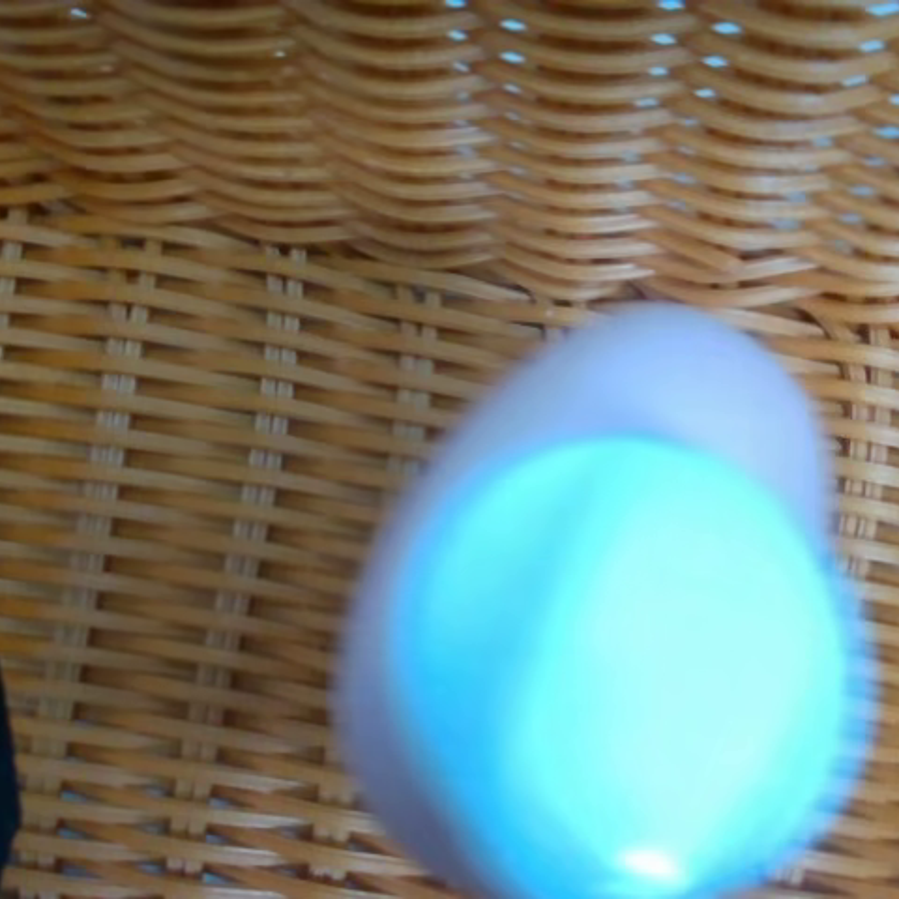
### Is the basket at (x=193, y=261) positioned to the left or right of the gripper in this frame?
left

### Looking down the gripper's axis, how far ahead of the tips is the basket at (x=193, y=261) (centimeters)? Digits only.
8.7

